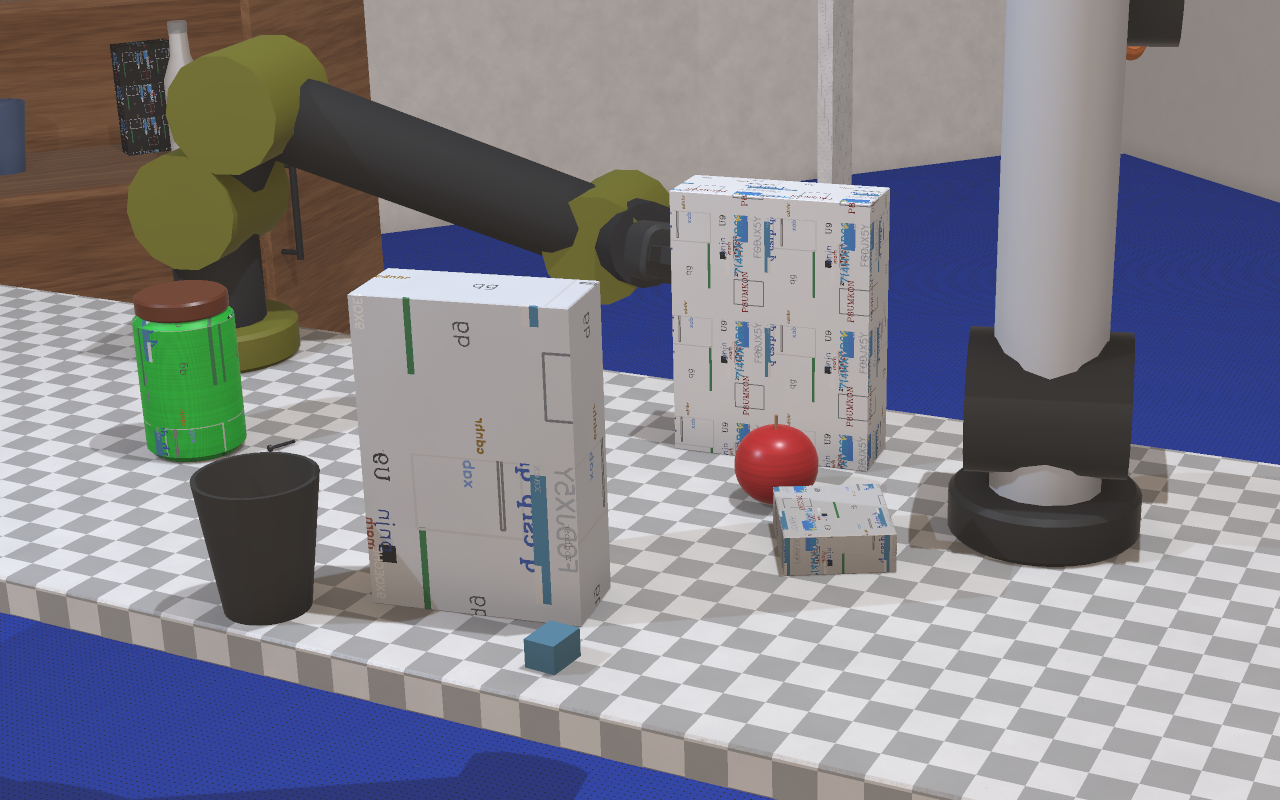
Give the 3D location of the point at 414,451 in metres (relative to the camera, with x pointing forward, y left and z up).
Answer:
(1.235, 0.145, -0.033)

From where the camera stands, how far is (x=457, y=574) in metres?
1.257

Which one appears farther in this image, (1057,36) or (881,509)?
(881,509)

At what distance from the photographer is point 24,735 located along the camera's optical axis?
2582 mm

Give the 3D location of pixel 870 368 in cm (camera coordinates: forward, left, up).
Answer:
(145.8, -17.5, 2.4)

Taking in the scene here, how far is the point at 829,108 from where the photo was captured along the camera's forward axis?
4121mm

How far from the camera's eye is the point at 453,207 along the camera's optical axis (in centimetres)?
175.7

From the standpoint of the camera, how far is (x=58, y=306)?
6.444ft

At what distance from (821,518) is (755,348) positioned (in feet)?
0.662

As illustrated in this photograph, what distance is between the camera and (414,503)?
1249mm

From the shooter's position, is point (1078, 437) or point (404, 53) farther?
point (404, 53)

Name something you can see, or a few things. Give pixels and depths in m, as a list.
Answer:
- block [552,647]: 1.175 m
- box [780,314]: 1.464 m

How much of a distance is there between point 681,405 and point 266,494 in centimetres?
36.9

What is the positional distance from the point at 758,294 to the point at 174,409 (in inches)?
18.53

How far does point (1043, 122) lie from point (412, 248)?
3.759 meters

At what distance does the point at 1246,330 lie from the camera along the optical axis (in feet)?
13.376

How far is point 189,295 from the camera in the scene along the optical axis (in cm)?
151.8

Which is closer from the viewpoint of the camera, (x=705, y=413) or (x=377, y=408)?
(x=377, y=408)
